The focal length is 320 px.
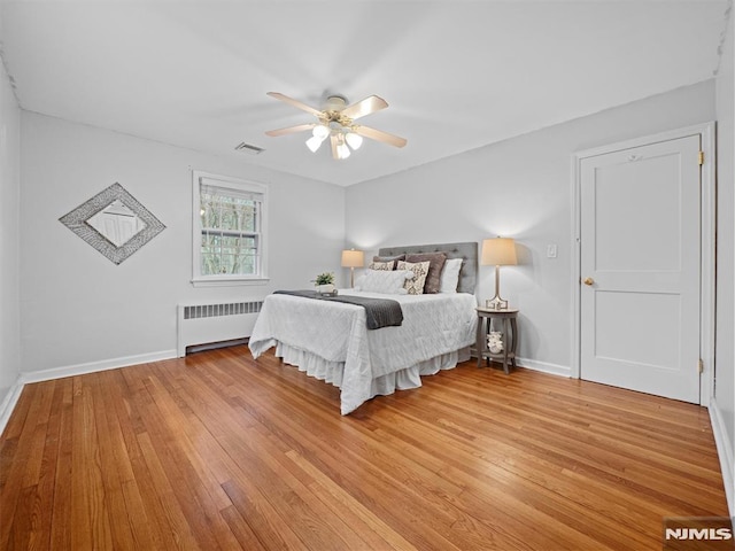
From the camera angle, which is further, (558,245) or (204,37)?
(558,245)

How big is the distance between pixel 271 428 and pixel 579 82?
11.0 ft

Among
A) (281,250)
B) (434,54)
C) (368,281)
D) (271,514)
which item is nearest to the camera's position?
(271,514)

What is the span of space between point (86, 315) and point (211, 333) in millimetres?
1230

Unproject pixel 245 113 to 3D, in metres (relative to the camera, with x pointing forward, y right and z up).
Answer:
(2.99, -1.14, 1.51)

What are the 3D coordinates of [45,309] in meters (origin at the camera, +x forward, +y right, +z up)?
(3.04, -3.05, -0.32)

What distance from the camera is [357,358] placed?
2381 millimetres

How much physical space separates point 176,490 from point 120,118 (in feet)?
11.0

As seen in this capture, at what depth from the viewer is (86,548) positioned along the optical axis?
46.6 inches

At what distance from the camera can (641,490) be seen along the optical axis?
1.49 metres

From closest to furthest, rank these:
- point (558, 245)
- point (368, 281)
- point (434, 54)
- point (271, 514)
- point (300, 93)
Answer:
point (271, 514)
point (434, 54)
point (300, 93)
point (558, 245)
point (368, 281)

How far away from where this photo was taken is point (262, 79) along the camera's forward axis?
7.96ft

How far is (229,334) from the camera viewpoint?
13.7 feet

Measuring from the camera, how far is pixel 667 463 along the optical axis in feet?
5.58

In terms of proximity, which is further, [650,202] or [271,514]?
[650,202]

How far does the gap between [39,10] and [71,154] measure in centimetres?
176

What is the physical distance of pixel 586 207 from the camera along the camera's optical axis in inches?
118

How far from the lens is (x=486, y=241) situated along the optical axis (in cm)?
338

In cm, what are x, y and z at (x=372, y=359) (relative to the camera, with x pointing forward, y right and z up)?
(252, 4, -66)

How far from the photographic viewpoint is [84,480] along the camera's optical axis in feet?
5.15

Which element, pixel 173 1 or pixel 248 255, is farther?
pixel 248 255

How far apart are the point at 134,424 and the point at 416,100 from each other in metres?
3.22

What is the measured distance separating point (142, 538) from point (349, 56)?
8.98 ft
